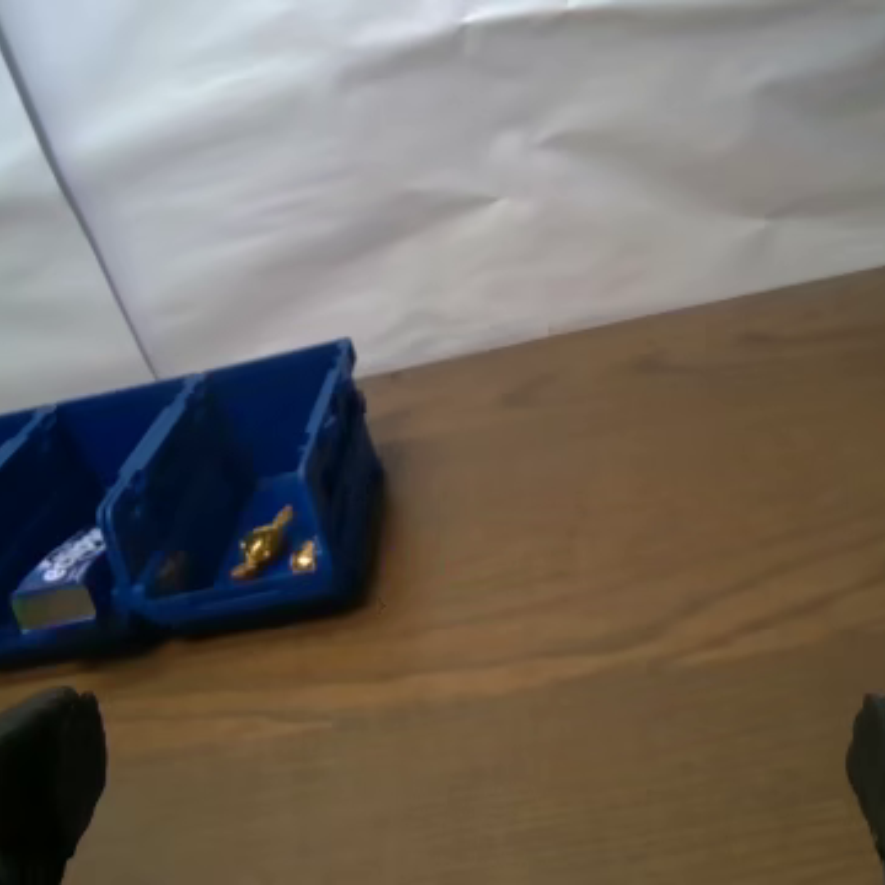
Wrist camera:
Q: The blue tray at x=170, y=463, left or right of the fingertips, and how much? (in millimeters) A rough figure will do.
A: Left by 167 mm
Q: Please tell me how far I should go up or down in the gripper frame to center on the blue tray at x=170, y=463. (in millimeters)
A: Down by 128 mm
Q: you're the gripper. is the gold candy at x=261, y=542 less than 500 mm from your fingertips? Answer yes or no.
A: Yes
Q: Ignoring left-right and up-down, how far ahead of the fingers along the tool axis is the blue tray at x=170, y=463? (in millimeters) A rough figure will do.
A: 285 mm
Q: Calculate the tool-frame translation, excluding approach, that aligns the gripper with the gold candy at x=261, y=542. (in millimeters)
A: Left by 123 mm, down by 170 mm
